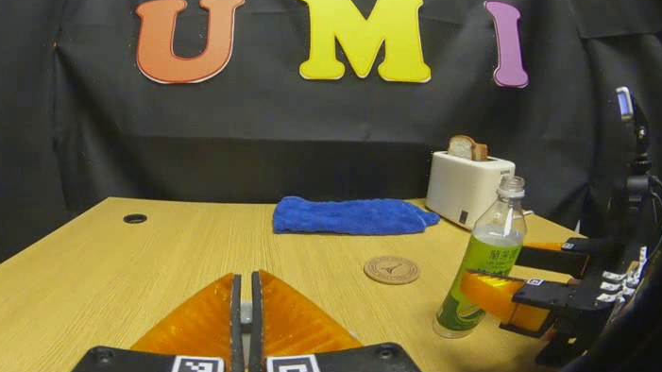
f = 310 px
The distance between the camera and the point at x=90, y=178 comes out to 65.1 cm.
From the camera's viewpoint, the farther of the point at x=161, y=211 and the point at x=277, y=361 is the point at x=161, y=211.
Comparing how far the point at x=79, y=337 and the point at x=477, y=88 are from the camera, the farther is the point at x=477, y=88.
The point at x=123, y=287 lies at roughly 30.9 cm from the camera.
